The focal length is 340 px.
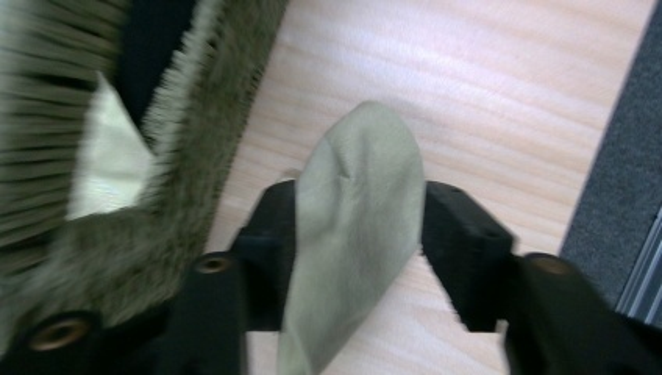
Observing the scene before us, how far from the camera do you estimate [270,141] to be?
169 millimetres

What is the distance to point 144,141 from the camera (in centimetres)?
16.1

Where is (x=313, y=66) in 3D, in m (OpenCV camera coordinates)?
(-0.008, -0.059, 0.165)

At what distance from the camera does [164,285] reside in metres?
0.134

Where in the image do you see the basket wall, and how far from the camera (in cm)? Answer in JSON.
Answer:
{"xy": [194, 141], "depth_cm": 11.6}

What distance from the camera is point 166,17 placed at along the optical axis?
15.7 centimetres

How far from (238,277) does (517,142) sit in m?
0.151

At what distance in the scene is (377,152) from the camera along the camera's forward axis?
128 mm

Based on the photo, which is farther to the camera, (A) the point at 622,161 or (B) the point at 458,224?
(A) the point at 622,161

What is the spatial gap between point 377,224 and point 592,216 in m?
0.902

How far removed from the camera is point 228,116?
14.0cm

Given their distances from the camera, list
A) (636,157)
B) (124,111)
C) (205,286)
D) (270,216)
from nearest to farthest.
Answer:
(205,286) → (270,216) → (124,111) → (636,157)

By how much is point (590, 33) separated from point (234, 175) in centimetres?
18.3

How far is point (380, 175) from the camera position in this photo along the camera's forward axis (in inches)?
5.13

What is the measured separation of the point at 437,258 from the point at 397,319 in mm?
93

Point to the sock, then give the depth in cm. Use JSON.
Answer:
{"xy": [359, 180], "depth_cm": 13.0}

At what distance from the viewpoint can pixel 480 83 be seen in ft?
0.532

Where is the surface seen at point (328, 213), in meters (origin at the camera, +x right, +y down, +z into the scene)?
(-0.001, 0.009, 0.122)

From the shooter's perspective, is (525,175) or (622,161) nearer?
(525,175)
